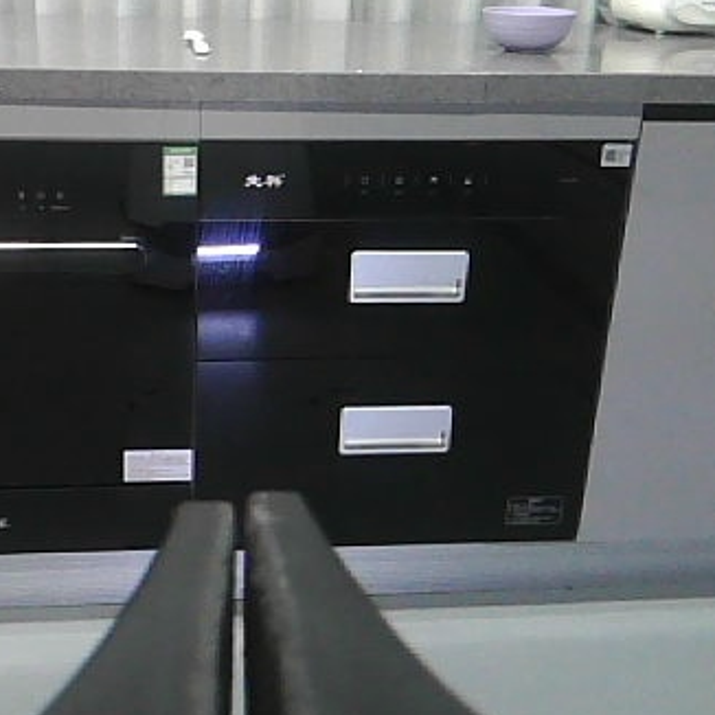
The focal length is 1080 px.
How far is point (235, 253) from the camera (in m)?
1.451
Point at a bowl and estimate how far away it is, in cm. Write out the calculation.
Pixel: (527, 29)
Edge pixels: (485, 29), (569, 29)
Size in pixels = 569 - 485 = 84 px
Actual size ≈ 11.4 cm
Distance = focal length · actual size / size in pixels = 1080 · 11.4 / 84 = 146.6 cm
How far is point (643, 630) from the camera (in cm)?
164.3
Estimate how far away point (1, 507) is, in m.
1.554
